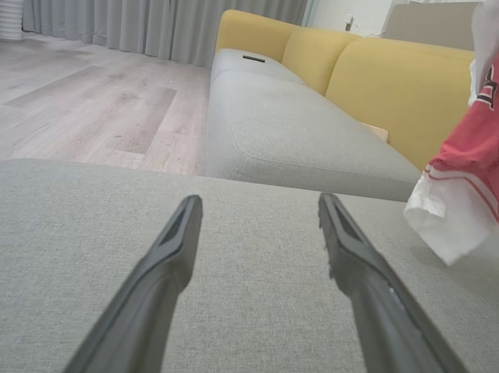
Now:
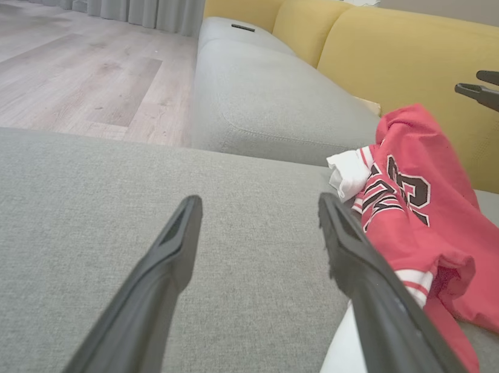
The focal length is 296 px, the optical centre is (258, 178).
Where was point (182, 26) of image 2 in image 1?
[196, 57]
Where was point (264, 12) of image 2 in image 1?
[273, 44]
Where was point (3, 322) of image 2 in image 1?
[52, 334]
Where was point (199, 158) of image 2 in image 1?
[216, 186]
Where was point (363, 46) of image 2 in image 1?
[370, 75]
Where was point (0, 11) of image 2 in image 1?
[26, 46]
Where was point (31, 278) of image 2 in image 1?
[74, 296]
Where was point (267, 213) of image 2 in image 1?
[280, 238]
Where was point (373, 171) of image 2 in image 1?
moved
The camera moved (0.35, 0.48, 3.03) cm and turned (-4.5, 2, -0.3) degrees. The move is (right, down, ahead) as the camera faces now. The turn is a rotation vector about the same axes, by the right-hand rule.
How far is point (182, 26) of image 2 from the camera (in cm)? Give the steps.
In image 1: (196, 57)
Lens distortion: small
Corrected for the turn = (196, 57) rotated by (4.5, -2, 0.3) degrees = (183, 27)
Parallax in x = 183 - 182 = 1 px, too small to triangulate
Depth by eye ≈ 334.3 cm
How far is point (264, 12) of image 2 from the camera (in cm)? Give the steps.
In image 1: (273, 44)
Lens distortion: small
Corrected for the turn = (273, 44) rotated by (4.5, -2, 0.3) degrees = (264, 15)
Parallax in y = 15 - 12 = 3 px, too small to triangulate
Depth by eye ≈ 258.4 cm
